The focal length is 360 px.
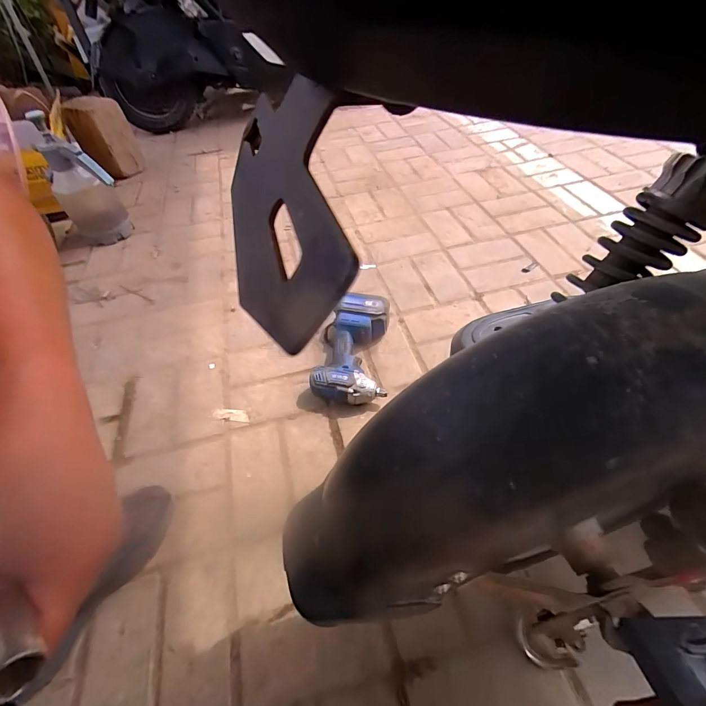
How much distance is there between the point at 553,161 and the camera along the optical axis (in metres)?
1.250

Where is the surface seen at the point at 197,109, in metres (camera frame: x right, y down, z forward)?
(-0.797, -1.251, 1.830)

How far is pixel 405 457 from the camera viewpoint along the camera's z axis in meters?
0.211

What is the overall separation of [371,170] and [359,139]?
1.183ft

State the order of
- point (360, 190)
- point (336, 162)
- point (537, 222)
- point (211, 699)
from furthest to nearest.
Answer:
point (336, 162)
point (360, 190)
point (537, 222)
point (211, 699)

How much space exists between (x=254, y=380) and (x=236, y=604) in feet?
1.270

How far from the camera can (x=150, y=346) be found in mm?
810

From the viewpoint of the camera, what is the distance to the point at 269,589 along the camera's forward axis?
20.16 inches

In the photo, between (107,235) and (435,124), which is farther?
(435,124)

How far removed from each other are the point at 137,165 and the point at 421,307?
1264 millimetres

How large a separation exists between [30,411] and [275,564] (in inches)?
18.28

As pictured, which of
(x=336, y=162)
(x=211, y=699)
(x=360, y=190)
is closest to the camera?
(x=211, y=699)

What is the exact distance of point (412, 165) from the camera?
1296 millimetres

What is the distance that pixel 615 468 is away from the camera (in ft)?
0.543

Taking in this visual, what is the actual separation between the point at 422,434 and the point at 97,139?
5.371 ft

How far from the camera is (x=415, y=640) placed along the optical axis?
45.7cm

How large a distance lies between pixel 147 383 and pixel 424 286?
0.662 meters

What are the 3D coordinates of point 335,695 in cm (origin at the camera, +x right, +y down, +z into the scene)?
(-2.2, 41.6, 43.3)

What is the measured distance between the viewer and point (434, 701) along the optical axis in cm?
42.2

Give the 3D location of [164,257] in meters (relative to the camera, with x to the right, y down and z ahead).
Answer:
(-0.551, -0.279, 1.041)

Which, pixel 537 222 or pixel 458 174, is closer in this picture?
pixel 537 222

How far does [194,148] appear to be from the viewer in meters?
1.526

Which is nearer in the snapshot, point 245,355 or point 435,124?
point 245,355
